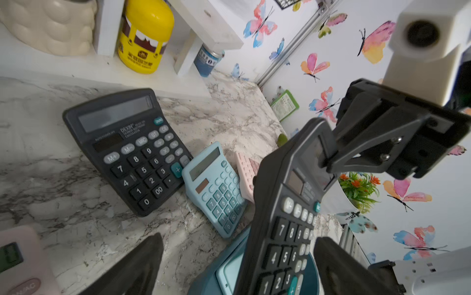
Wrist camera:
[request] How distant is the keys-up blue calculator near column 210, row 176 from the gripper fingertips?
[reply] about 22.6 centimeters
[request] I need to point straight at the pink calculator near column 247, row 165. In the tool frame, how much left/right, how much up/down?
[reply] right 2.4 centimeters; down 12.1 centimeters
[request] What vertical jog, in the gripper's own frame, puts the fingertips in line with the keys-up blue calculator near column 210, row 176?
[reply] down 9.6 centimeters
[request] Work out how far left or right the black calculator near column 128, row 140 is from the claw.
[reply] left 14.8 centimeters
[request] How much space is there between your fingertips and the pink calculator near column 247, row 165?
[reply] about 30.3 centimeters
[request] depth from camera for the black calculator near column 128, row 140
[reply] about 22.3 centimeters
